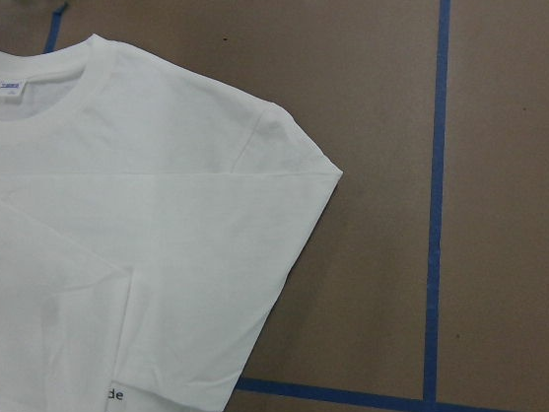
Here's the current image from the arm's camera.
distance point (x=31, y=203) and point (x=266, y=405)
Give it in cm. Round it. Leave out the unit. 28
distance from point (x=353, y=23) to point (x=172, y=57) (cm)? Round it. Leave out the unit. 18
Tell me how far it is between point (x=533, y=192) and point (x=317, y=363). Give it in cm. Round it. Leave out the unit. 24
Depth of point (x=172, y=57) from the viewer (cm)? Round it. Leave out the unit. 46
Which is nearer to the camera, would you say: point (x=266, y=405) or point (x=243, y=66)? point (x=266, y=405)
